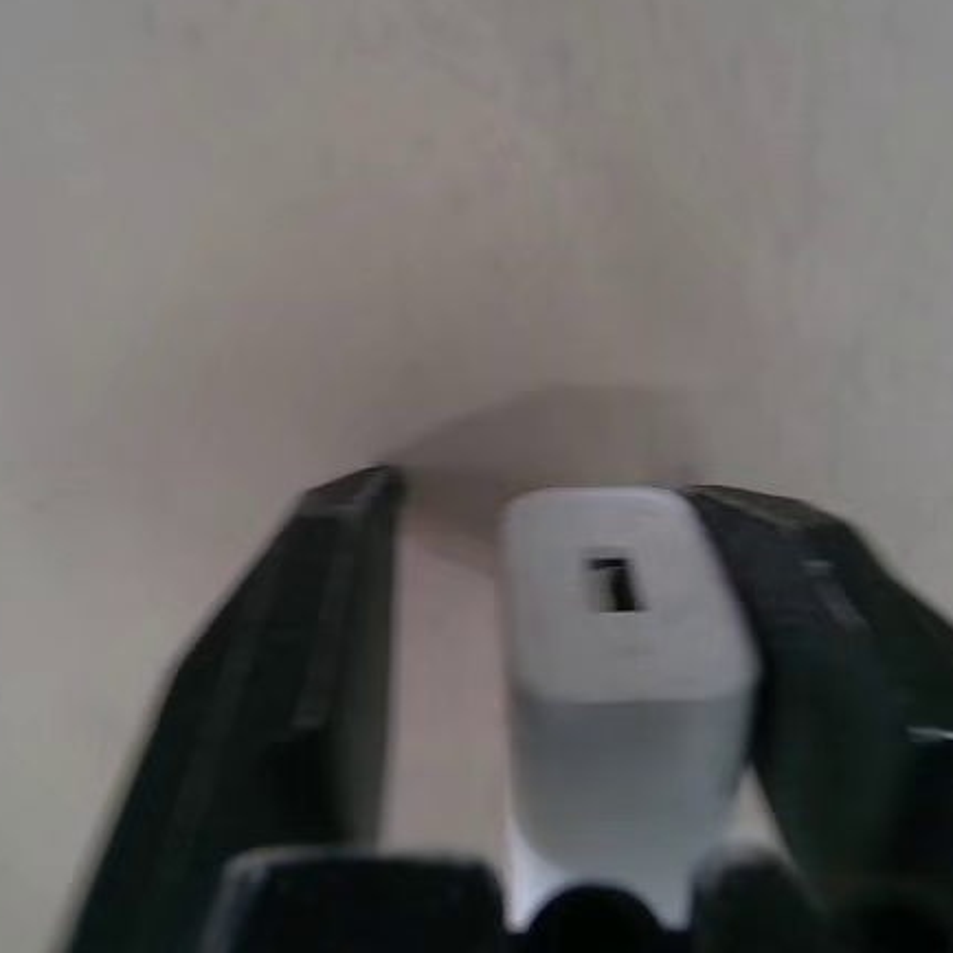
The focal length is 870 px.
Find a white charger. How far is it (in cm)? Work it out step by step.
Position in the image: (629, 640)
Edges: (510, 707), (752, 704)
Size in the image = sqrt((752 - 510)^2 + (707 - 704)^2) = 242 px
Real size: about 2.1 cm
Depth = focal length * real size / size in the image = 870 * 2.1 / 242 = 7.5 cm
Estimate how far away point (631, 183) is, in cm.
9.2
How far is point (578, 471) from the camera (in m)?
0.105
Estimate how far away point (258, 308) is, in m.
0.098
